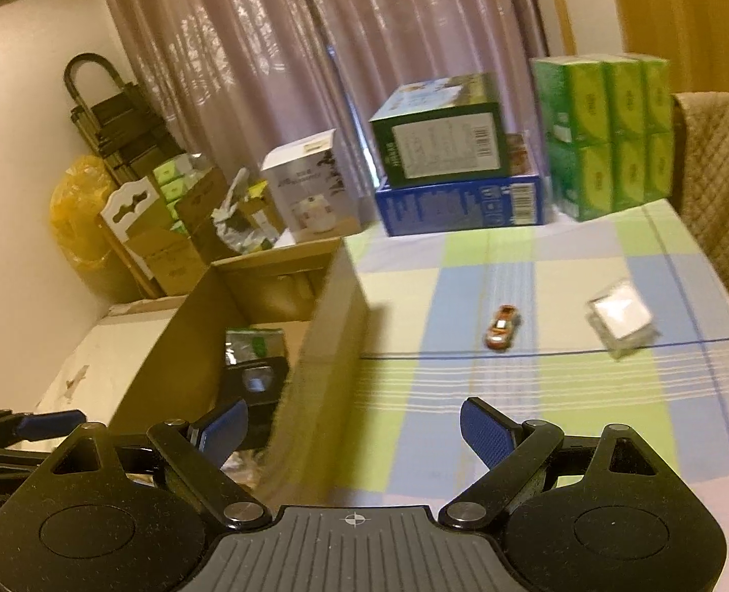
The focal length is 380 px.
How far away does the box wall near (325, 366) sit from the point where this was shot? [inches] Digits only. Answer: 14.5
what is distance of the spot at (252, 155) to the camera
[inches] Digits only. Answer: 68.8
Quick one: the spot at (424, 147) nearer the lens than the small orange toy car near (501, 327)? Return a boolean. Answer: false
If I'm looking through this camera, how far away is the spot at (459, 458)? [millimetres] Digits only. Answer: 339
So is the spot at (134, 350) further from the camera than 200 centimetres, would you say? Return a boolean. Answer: false
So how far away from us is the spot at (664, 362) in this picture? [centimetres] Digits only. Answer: 32.6
